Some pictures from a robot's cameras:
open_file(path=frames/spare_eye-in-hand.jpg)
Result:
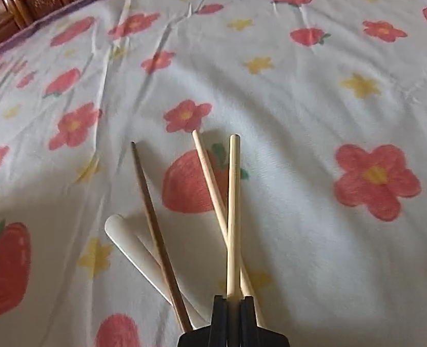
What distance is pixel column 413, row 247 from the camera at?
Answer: About 13.9 centimetres
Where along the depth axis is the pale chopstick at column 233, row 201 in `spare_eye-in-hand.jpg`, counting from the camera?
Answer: About 16.0 centimetres
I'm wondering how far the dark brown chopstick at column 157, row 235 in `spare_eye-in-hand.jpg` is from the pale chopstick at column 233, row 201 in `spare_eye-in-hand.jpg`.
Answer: About 5.1 centimetres
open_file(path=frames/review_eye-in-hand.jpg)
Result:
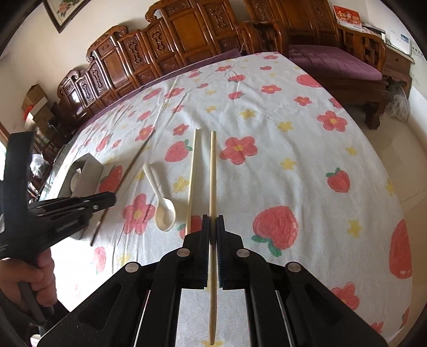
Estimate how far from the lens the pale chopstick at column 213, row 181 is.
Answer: About 15.5 centimetres
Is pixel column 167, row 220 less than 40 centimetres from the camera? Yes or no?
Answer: Yes
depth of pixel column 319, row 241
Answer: About 13.5 centimetres
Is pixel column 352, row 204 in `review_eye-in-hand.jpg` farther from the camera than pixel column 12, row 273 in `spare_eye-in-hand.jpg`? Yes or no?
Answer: No
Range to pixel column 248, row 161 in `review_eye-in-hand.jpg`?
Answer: About 21.8 centimetres
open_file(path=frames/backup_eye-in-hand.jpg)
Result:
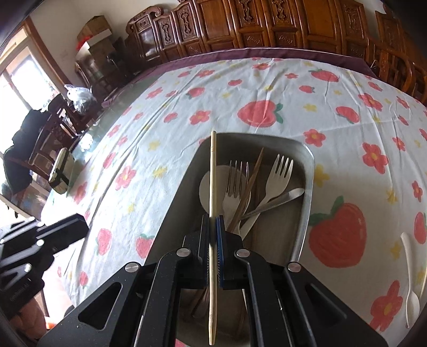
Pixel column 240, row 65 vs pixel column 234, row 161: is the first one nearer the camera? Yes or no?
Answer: No
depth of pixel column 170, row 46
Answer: About 102.1 centimetres
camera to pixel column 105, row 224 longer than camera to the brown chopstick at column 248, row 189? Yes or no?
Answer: Yes
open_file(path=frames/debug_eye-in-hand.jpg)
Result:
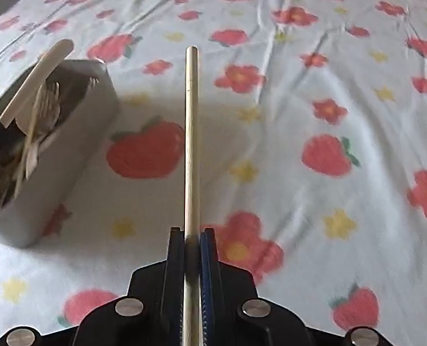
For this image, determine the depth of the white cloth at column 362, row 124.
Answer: About 32.3 centimetres
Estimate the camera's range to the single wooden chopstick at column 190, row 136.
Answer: About 14.7 centimetres
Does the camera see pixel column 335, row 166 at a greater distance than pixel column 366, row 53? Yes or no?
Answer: No
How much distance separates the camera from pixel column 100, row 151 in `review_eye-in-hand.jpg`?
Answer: About 41.1 centimetres
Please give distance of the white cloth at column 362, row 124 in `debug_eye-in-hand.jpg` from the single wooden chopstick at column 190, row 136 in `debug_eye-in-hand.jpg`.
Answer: About 23.9 centimetres
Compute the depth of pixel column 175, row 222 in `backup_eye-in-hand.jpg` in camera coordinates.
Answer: About 15.9 centimetres
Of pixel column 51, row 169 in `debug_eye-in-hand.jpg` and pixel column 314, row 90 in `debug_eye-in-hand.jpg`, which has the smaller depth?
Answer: Pixel column 51, row 169 in `debug_eye-in-hand.jpg`
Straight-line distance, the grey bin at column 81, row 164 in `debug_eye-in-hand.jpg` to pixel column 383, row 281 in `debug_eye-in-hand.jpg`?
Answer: About 28.2 centimetres
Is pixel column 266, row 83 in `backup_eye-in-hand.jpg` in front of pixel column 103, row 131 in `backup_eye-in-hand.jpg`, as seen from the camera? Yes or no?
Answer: Yes
